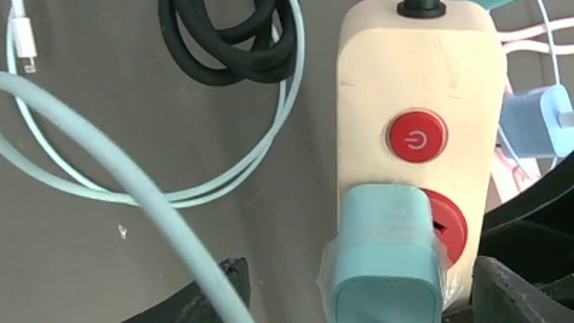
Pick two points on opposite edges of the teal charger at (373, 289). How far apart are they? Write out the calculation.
Physical size ≈ 2.7 cm
Opposite edges: (331, 289), (441, 289)
Size in pixels = 441 - 331 = 110 px
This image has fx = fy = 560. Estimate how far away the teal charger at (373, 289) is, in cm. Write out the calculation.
Distance = focal length * physical size / size in pixels = 560 * 2.7 / 110 = 13.7 cm
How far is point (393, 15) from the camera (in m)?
0.143
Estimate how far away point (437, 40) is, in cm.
13.8
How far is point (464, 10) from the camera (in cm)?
14.6
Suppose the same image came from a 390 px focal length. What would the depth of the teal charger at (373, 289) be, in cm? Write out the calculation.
Distance = focal length * physical size / size in pixels = 390 * 2.7 / 110 = 9.6 cm
